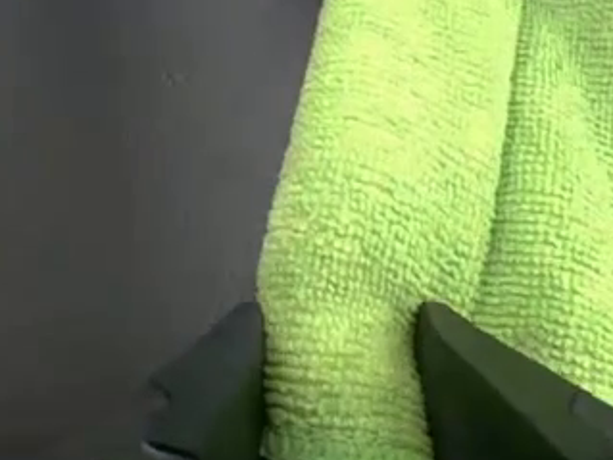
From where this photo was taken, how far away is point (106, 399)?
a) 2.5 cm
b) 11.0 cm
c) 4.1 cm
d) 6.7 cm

b

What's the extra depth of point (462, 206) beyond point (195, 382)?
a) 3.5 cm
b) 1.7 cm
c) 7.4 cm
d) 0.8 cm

a

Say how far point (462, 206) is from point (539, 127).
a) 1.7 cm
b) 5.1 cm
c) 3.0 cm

c

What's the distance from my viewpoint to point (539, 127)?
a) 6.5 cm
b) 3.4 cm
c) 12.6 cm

c

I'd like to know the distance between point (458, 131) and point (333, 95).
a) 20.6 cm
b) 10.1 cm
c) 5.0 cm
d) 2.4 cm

d

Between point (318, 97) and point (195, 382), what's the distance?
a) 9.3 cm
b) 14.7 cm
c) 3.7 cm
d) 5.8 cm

d

